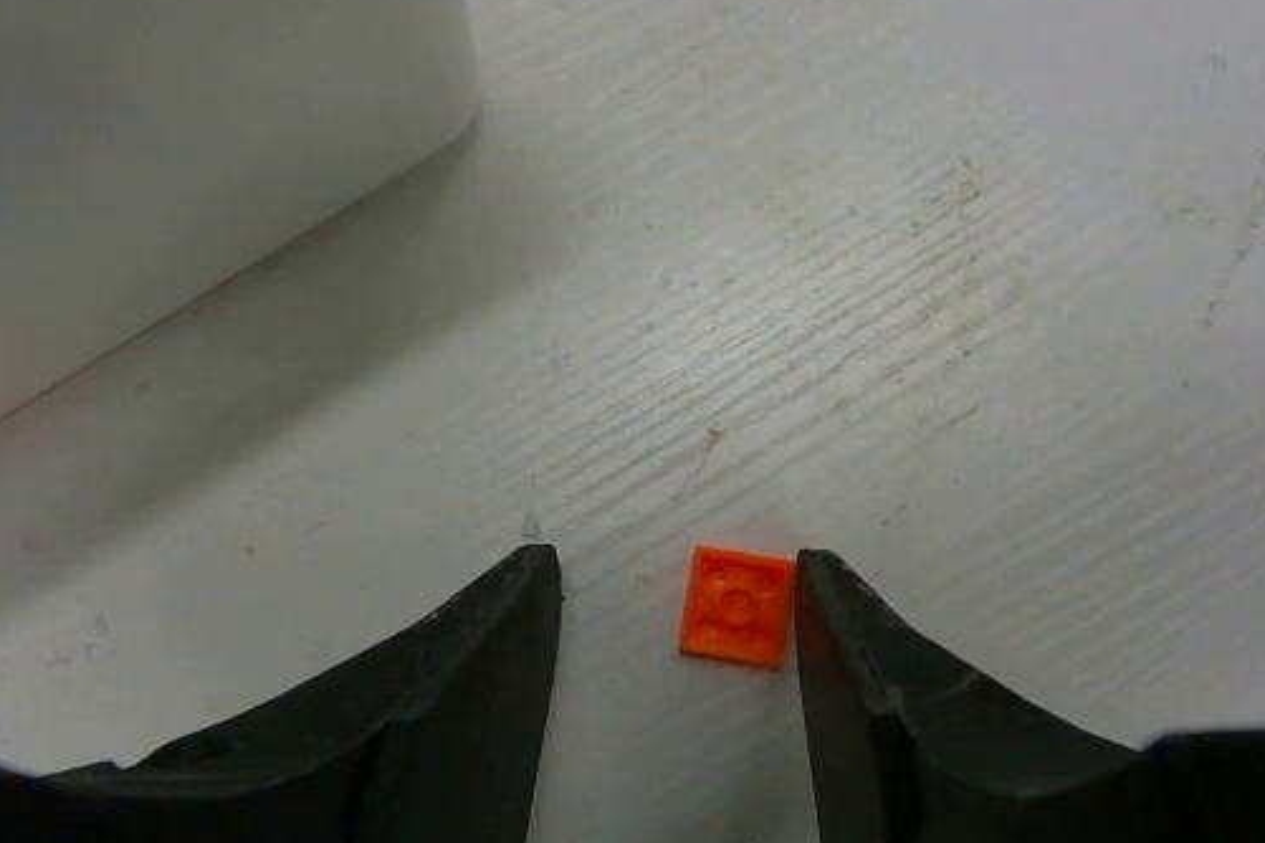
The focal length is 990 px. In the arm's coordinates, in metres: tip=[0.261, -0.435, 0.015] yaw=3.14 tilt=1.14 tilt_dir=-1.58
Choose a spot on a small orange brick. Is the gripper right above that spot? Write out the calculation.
Small orange brick: at (737, 606)
Going straight down, the gripper lands at: (691, 572)
Error right in the picture ≈ 0.007 m
Error up in the picture ≈ -0.005 m
Picture right, in the arm's axes = (cos(yaw), sin(yaw)) = (cos(3.14), sin(3.14)) = (-1.000, 0.002)
Picture up, in the arm's axes = (-sin(yaw), cos(yaw)) = (-0.002, -1.000)
Move = error right * picture right + error up * picture up = 0.007 * (-1.000, 0.002) + (-0.005) * (-0.002, -1.000) = (-0.007, 0.005) m
New position = tip + move = (0.261, -0.435) + (-0.007, 0.005) = (0.254, -0.430) m
Distance to move = sqrt((-0.007)^2 + 0.005^2) = 0.009 m
Lined up (within 0.02 m)? 0.009 < 0.02, so yes
